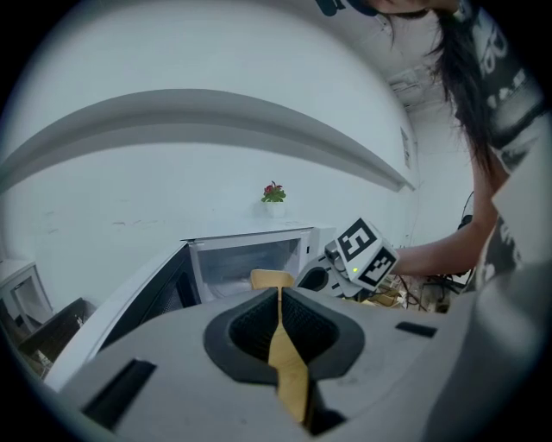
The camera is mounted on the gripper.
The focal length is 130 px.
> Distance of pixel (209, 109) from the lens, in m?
Pixel (209, 109) lies at roughly 0.442 meters from the camera.
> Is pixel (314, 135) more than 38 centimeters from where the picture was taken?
yes
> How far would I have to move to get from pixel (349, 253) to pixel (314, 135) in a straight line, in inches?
The 3D distance between pixel (349, 253) and pixel (314, 135) comes to 31.2 inches.
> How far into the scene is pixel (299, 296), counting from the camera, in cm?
From where the picture was taken, pixel (299, 296) is about 8.8 centimeters away.
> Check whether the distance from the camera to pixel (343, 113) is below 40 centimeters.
no
